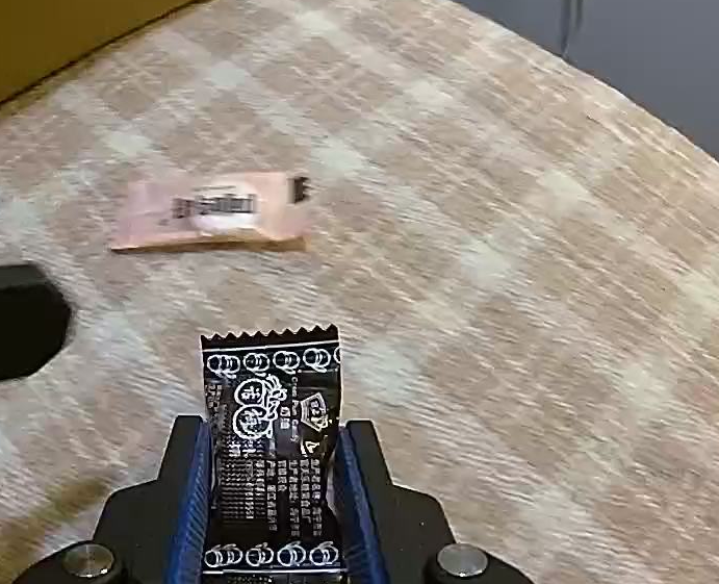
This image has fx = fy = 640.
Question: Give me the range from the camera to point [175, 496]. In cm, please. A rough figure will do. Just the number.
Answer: 9

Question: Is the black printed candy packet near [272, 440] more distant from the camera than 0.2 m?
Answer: No

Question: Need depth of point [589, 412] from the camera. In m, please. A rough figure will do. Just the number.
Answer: 0.14

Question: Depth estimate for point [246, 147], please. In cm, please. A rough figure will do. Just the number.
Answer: 17

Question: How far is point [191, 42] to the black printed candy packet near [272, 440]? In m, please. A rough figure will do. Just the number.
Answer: 0.14

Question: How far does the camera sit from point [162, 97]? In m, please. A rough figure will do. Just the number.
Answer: 0.18

